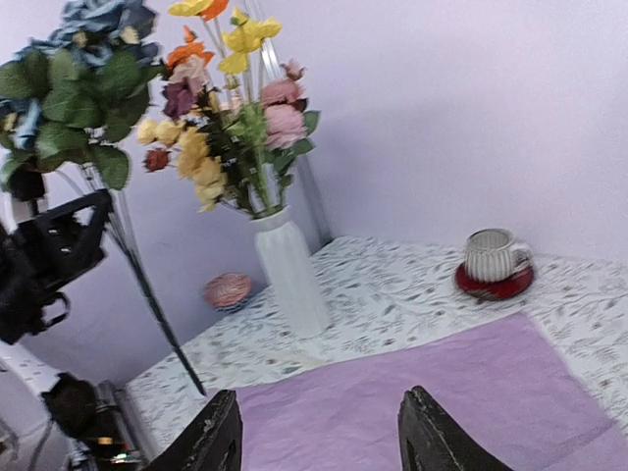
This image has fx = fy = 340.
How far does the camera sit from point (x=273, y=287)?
The depth is 0.559m.
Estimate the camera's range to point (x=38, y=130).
Looks like 0.183m.
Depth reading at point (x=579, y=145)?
That's 0.434m.
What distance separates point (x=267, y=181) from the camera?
Approximately 0.483m.
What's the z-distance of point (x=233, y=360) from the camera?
I'd estimate 0.586m.
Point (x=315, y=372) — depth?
Looks like 0.493m.
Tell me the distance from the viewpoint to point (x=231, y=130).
Depth: 0.435m.
